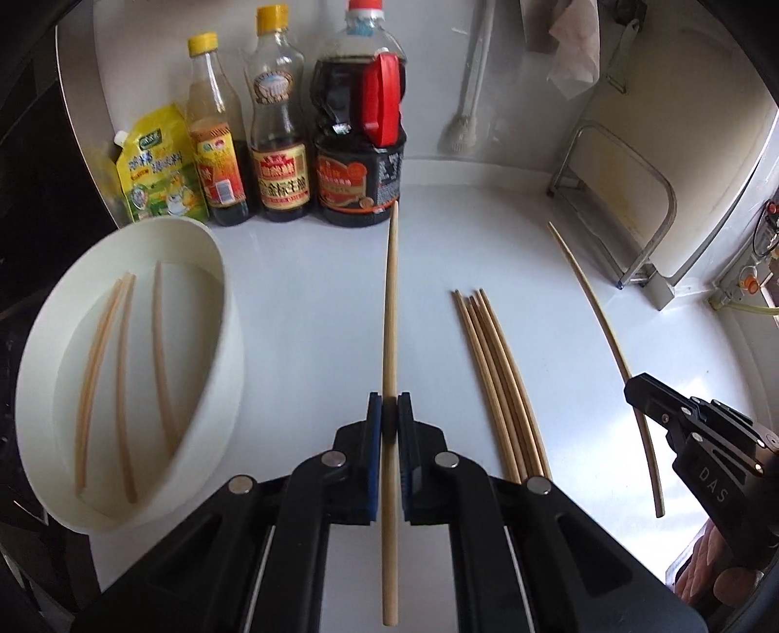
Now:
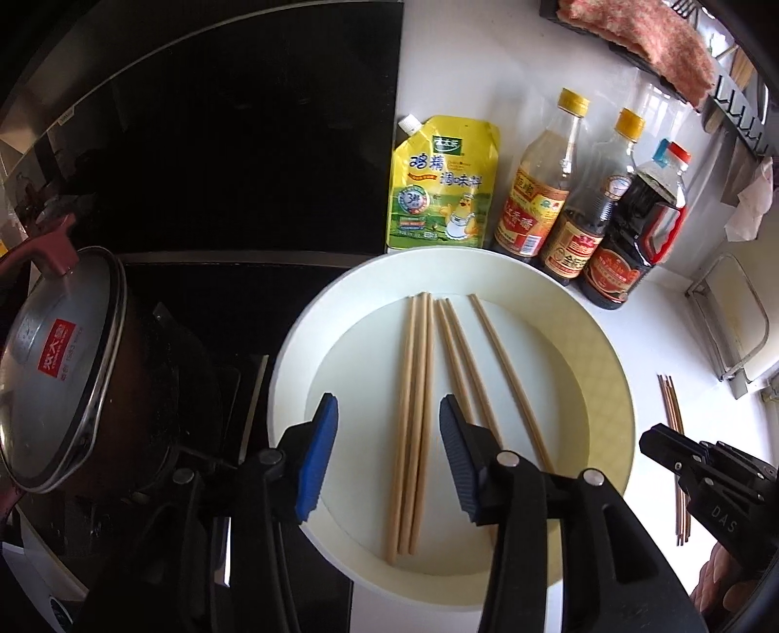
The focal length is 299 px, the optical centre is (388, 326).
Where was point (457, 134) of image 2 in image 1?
[154, 126]
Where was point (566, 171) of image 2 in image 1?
[220, 106]
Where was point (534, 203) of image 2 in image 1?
[199, 153]
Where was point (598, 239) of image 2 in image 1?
[290, 151]
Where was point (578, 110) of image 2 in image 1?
[203, 49]
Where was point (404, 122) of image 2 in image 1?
[116, 138]
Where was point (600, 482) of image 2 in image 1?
on the gripper
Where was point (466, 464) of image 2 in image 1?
on the gripper
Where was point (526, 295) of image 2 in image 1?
[186, 245]
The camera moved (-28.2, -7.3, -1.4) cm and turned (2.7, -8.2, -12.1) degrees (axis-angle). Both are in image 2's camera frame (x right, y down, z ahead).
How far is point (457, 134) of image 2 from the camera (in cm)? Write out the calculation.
Match in image 1: (154, 126)
Lens distortion: too large to triangulate
Depth by eye ≈ 28.7 cm
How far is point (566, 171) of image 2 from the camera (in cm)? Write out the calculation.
Match in image 1: (220, 106)
Lens distortion: too large to triangulate
Depth by eye ≈ 24.7 cm
